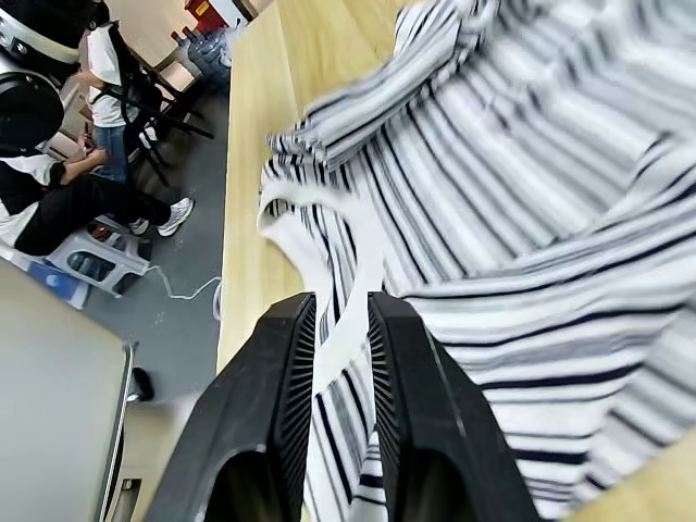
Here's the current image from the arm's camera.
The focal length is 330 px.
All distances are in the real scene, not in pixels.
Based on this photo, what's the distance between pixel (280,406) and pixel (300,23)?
~485 mm
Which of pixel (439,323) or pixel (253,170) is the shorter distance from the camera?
Pixel (439,323)
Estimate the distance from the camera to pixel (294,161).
~244 mm
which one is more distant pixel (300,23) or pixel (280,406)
Pixel (300,23)
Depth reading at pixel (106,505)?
~130 mm
